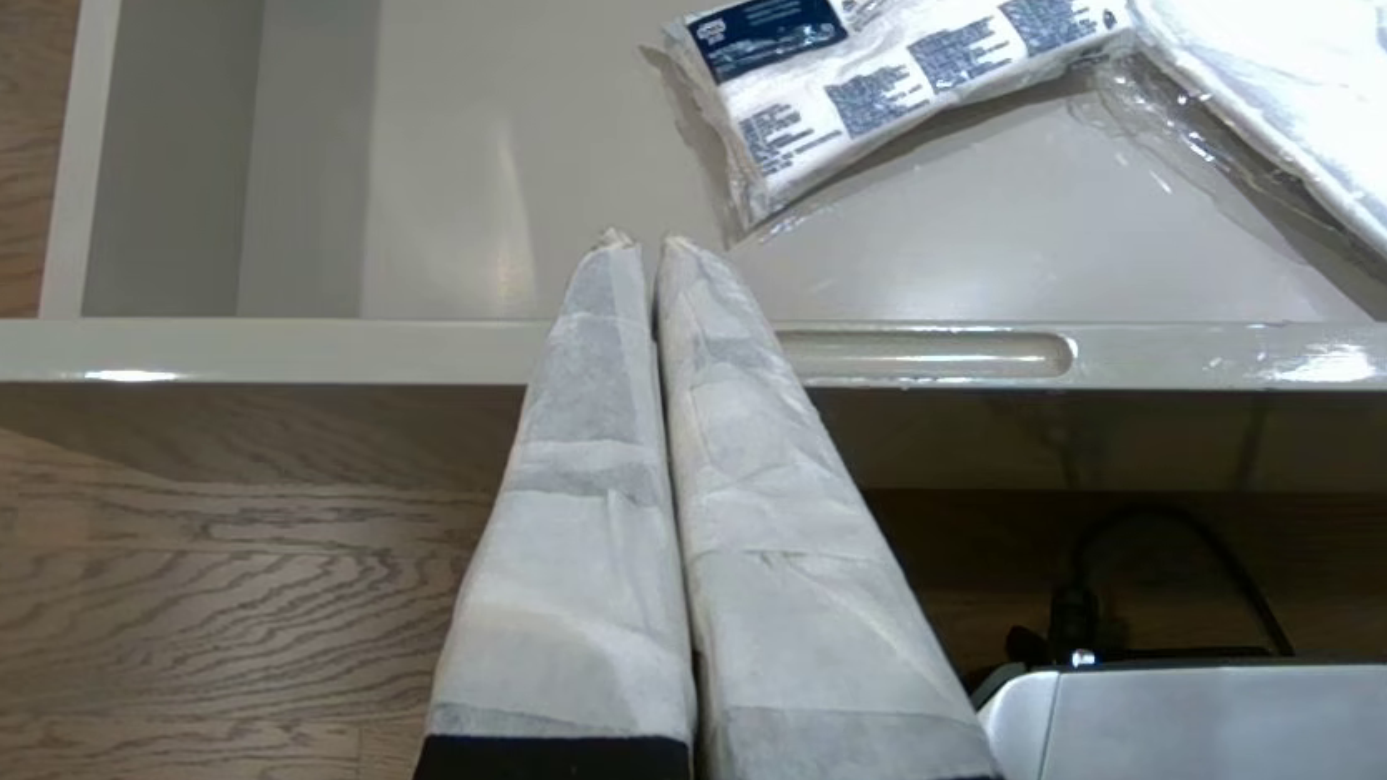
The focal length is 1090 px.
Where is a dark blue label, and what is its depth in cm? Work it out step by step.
Location: (775, 27)
Endpoints: (701, 53), (831, 7)
Apparent size = sqrt((831 - 701)^2 + (53 - 7)^2) = 138 px
Actual size: about 6.8 cm
Depth = focal length * actual size / apparent size = 1090 * 6.8 / 138 = 53.7 cm
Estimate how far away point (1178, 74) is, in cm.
52.0
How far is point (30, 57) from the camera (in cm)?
103.3
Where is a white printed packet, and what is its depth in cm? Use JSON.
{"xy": [968, 5], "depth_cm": 50.2}
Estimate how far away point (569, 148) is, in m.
0.55
